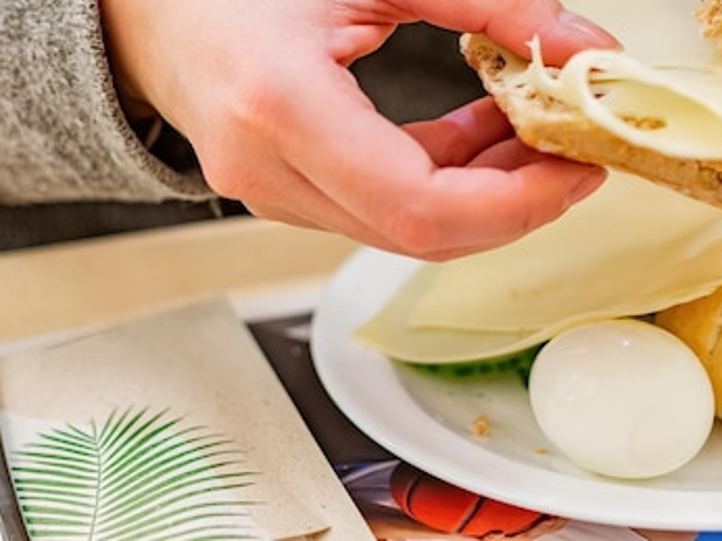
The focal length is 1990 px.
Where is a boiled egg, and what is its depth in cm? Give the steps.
Pixel: (622, 397)
Edges: (531, 370), (710, 427)
Size in the image = √((710 − 531)² + (427 − 370)²) = 188 px
True size ≈ 5.3 cm
Distance = focal length × true size ÷ size in the image = 1990 × 5.3 ÷ 188 = 56.1 cm
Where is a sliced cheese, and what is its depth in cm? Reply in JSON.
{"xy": [579, 270], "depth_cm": 62.5}
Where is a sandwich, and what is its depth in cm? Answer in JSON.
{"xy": [700, 46], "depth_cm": 57.9}
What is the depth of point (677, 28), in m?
0.59
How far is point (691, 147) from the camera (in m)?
0.52
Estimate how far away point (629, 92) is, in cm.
54.5
